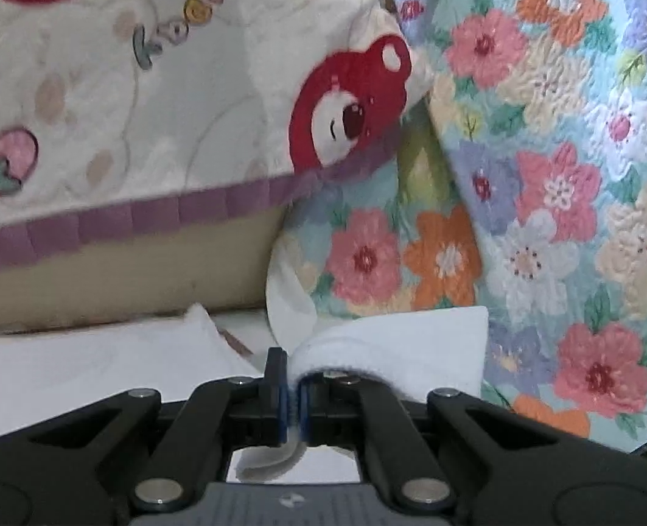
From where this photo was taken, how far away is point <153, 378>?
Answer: 0.450 meters
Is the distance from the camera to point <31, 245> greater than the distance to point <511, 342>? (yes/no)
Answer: No
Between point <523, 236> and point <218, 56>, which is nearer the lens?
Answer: Point <218, 56>
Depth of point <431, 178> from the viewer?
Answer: 0.742 meters
